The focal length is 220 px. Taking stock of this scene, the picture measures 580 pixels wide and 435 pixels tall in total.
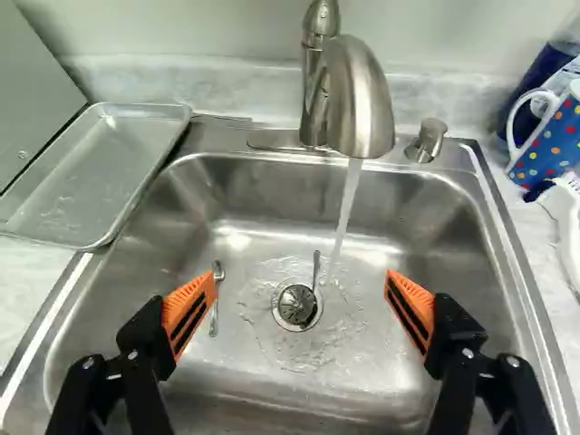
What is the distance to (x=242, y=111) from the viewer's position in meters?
0.457

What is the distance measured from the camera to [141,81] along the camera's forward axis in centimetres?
42.7

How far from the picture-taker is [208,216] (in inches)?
19.93

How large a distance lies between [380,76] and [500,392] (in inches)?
7.90

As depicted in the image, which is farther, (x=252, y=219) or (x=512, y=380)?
(x=252, y=219)

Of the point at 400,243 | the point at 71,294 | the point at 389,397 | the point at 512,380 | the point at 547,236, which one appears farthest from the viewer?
the point at 400,243

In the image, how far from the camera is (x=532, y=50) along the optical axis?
330 mm

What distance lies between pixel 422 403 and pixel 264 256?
1.363 feet

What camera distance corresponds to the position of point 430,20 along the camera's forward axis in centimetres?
32.3

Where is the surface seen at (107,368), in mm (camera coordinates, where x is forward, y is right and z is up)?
(102, -93, -68)

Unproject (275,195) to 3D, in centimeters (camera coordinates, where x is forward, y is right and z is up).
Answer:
(46.6, -5.0, 7.0)

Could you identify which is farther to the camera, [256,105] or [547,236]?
[256,105]

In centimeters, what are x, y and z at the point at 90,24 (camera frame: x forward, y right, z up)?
(36.9, -38.4, 37.4)

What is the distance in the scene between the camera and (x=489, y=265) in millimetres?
300

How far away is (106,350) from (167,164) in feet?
0.997

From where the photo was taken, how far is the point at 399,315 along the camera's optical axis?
0.159m

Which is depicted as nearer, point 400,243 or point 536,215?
point 536,215

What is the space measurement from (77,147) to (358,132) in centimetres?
55.2

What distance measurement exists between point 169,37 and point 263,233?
1.386ft

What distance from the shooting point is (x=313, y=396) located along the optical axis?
0.394m

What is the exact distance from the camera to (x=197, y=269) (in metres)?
0.489

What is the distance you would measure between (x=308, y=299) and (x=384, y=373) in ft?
0.653

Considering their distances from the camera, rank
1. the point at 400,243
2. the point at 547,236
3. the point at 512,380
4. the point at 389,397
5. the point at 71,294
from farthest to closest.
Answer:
the point at 400,243
the point at 389,397
the point at 547,236
the point at 71,294
the point at 512,380
